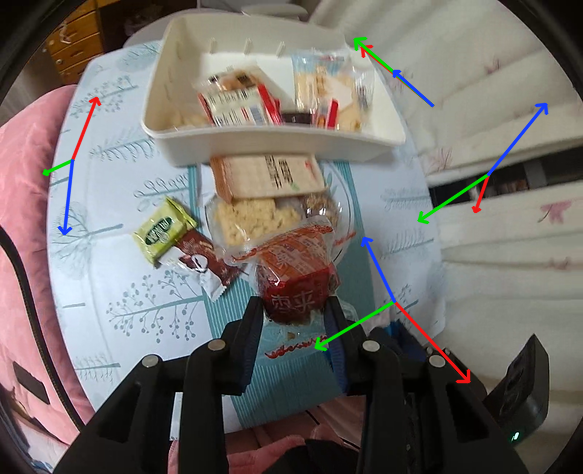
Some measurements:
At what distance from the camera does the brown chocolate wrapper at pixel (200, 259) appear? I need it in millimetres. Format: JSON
{"value_mm": 223}
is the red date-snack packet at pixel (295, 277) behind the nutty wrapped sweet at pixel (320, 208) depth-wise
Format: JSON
{"value": false}
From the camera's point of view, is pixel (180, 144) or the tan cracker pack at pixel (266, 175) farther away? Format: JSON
{"value": "tan cracker pack at pixel (266, 175)"}
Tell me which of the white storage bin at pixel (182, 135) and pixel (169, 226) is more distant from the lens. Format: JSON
{"value": "pixel (169, 226)"}
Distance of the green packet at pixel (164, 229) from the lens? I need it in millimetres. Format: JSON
{"value_mm": 211}
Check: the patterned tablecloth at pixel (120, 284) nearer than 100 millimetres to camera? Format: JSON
{"value": false}
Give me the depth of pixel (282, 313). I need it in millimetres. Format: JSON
{"value_mm": 117}
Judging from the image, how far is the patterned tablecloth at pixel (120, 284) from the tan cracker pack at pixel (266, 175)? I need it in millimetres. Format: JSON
{"value_mm": 209}
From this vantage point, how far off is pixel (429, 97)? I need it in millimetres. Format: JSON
{"value_mm": 313}
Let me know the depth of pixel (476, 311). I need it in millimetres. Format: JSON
{"value_mm": 315}
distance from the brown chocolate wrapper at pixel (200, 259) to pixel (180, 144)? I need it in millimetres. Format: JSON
{"value_mm": 119}
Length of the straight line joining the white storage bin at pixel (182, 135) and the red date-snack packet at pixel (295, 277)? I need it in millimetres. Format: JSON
{"value_mm": 158}
